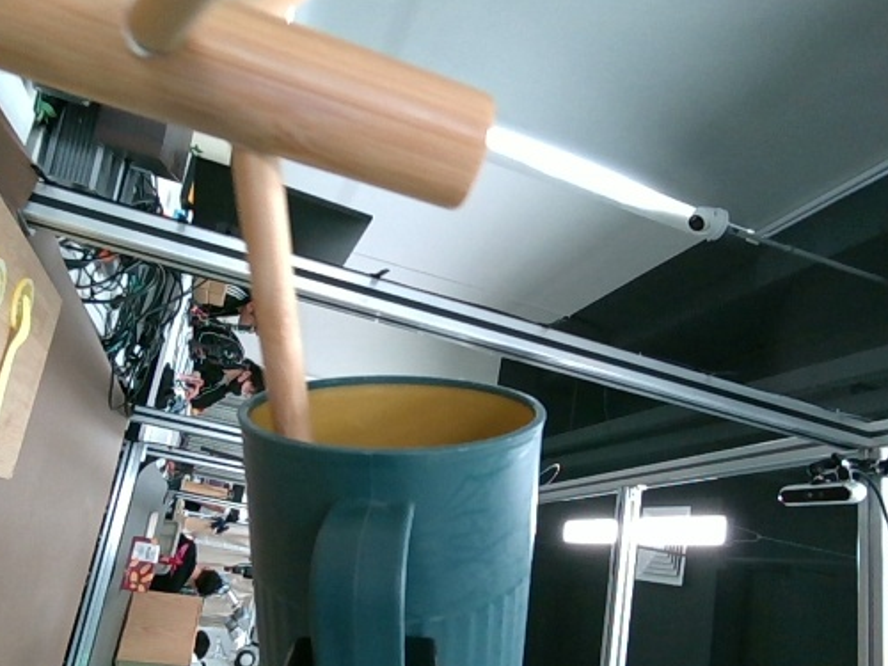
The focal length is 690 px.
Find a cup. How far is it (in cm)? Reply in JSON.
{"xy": [395, 523], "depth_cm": 13.8}
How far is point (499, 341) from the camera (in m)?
0.84
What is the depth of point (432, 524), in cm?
14.7
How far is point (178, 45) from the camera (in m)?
0.12
